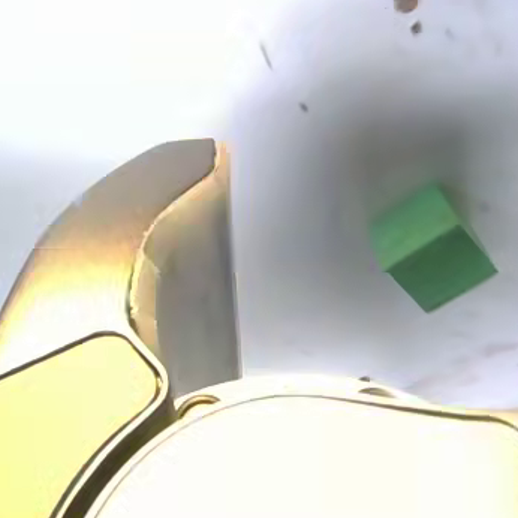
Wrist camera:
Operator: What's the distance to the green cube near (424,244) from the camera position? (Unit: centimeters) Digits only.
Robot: 28
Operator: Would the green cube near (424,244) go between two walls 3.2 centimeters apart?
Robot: no
